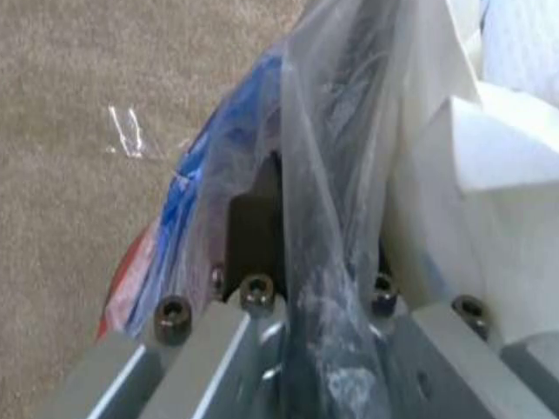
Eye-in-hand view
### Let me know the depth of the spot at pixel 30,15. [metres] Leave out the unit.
0.473

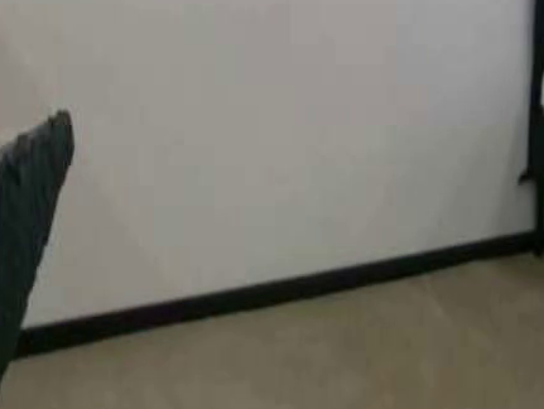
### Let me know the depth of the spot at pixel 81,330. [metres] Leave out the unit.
1.445

